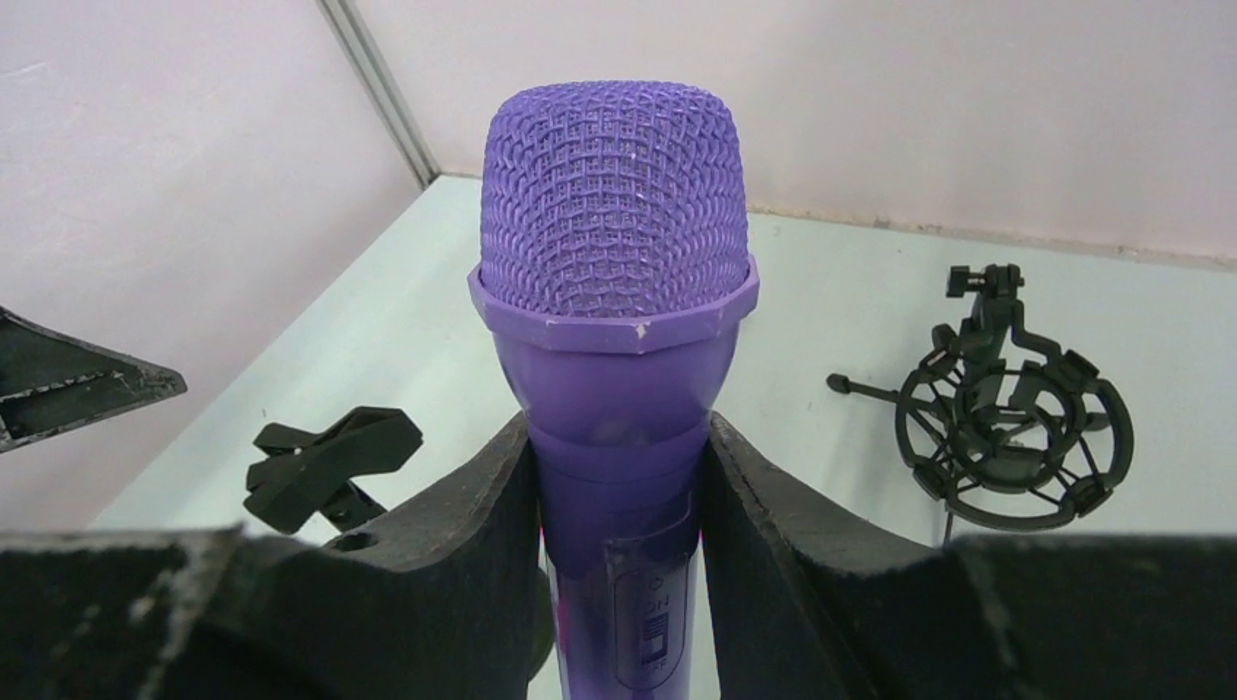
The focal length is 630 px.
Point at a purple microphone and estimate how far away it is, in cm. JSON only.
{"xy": [613, 232], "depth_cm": 8.9}
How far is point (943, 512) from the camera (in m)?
0.447
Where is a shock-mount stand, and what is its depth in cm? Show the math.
Pixel: (1005, 314)
Edge pixels: (913, 476), (1071, 350)
Apparent span = sqrt((1071 - 913)^2 + (476 - 350)^2) = 202 px
True span ≈ 9.7 cm
Distance = focal length * true span / apparent span = 630 * 9.7 / 202 = 30.3 cm
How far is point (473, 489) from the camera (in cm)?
9.6
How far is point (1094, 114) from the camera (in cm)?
50.7
